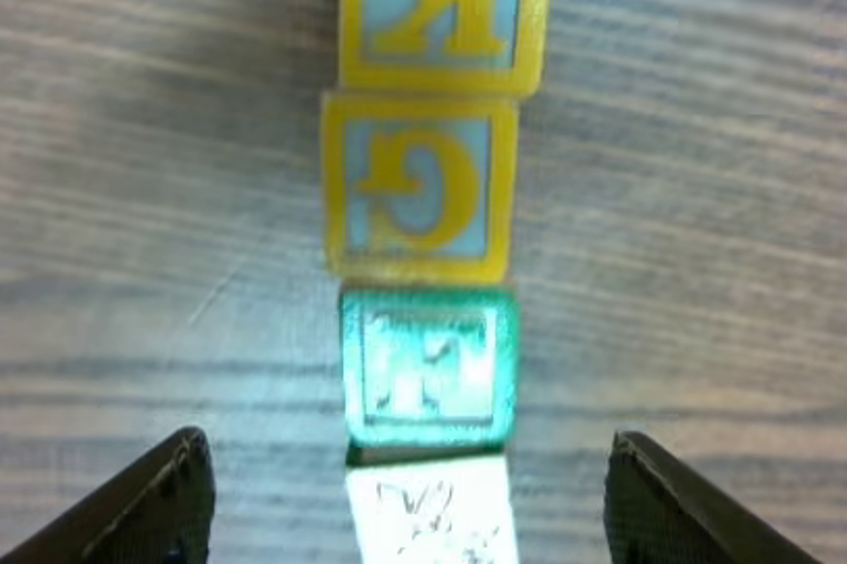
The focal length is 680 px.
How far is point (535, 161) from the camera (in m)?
0.133
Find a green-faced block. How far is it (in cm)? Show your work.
Location: (427, 338)
Edge pixels: (344, 367), (517, 367)
Span in pixels = 517 - 344 = 173 px
Physical span ~ 2.9 cm
Distance from the camera = focal length * physical span / span in pixels = 680 * 2.9 / 173 = 11.4 cm
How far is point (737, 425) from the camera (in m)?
0.149
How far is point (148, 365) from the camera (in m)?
0.151
